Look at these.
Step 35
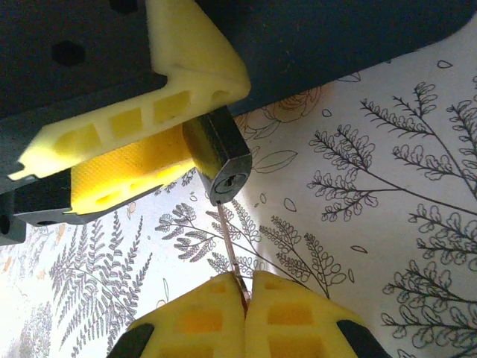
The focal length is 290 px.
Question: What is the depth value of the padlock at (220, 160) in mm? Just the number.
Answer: 80

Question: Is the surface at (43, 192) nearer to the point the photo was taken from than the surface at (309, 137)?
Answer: Yep

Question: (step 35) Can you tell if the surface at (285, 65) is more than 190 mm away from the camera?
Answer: Nope

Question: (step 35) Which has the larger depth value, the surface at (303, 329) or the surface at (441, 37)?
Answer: surface at (441, 37)

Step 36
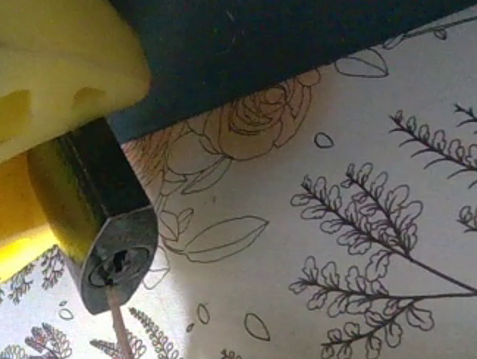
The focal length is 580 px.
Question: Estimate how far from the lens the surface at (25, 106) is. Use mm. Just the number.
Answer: 73

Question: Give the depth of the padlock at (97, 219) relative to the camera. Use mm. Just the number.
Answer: 78

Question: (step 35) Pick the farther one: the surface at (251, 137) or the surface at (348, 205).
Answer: surface at (251, 137)

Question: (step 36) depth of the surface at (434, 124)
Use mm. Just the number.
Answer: 101

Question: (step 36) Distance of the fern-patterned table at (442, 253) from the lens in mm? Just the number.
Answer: 91

